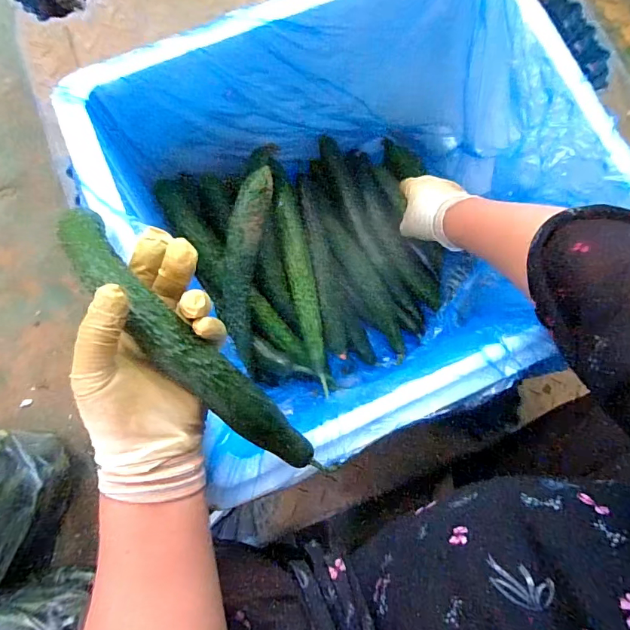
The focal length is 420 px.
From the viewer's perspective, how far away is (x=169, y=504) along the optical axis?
0.855 feet

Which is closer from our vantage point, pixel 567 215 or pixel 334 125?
pixel 567 215

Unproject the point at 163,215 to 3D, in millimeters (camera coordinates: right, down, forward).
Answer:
(-172, -113, 475)

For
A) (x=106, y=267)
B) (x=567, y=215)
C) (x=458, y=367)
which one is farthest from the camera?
(x=458, y=367)

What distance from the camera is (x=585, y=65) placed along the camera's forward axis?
777 millimetres

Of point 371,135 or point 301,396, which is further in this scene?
point 371,135

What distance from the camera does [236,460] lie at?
31.6 centimetres

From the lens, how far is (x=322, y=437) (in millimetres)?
321

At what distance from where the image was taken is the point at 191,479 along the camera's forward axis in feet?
0.89

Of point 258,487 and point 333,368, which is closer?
point 258,487

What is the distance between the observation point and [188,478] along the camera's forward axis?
270 millimetres

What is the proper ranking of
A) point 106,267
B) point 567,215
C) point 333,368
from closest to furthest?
point 106,267 → point 567,215 → point 333,368

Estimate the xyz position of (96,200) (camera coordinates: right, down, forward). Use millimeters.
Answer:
(-184, -96, 351)

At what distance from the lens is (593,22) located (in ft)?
2.47

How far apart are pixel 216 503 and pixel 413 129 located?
530 millimetres

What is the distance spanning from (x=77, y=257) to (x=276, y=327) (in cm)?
26.5

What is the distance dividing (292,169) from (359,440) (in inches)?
14.56

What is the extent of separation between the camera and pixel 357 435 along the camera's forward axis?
0.33 metres

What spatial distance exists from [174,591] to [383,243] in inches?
18.39

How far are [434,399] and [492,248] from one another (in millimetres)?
170

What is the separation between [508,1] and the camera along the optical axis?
404 mm

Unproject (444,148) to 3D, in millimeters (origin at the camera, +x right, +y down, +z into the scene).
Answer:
(181, -234, 585)

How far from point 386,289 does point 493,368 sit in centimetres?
23.5
